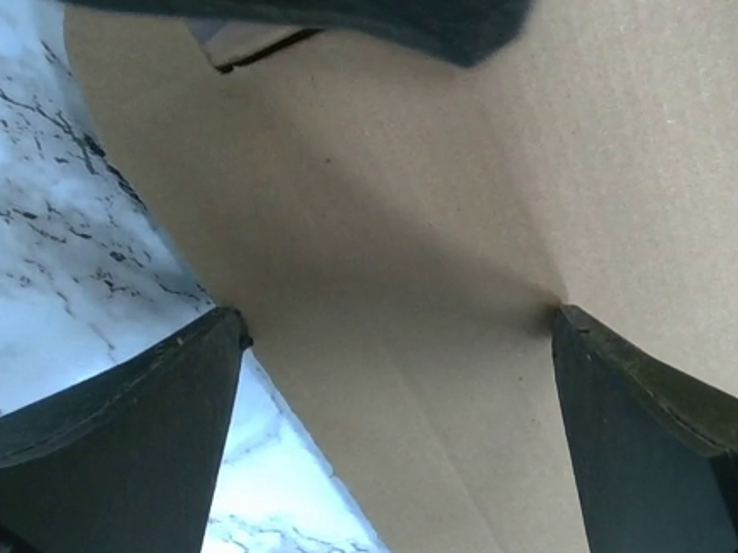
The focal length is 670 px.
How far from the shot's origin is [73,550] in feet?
0.271

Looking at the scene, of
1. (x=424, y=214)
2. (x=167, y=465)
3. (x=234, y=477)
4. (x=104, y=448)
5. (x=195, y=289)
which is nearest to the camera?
(x=104, y=448)

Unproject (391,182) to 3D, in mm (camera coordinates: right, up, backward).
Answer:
(4, 18, -128)

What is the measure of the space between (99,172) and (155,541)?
0.256 feet

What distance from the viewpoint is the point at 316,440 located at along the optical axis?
17.9cm

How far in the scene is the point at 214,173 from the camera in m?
0.139

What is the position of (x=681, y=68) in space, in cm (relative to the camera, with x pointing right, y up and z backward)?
(5.8, 3.9, -11.7)

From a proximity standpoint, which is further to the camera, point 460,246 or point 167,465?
point 460,246

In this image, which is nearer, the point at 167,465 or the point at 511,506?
the point at 167,465

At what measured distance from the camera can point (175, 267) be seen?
6.27 inches

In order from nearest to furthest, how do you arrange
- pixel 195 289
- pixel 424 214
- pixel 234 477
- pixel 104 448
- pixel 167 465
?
pixel 104 448, pixel 167 465, pixel 424 214, pixel 195 289, pixel 234 477

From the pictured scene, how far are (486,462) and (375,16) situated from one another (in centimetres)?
12.8

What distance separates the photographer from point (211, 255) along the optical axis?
15.1 centimetres

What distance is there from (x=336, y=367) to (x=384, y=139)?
0.063 m

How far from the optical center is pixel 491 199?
0.126m

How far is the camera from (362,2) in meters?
0.079

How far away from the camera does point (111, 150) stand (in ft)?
0.461

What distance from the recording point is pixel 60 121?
0.456ft

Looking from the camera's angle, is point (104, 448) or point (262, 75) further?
point (262, 75)

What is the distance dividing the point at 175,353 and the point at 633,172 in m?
0.090

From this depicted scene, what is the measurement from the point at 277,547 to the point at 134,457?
0.112 meters

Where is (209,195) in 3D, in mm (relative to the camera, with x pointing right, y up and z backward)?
(-33, 17, -142)

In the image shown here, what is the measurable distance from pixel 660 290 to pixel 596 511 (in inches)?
2.03
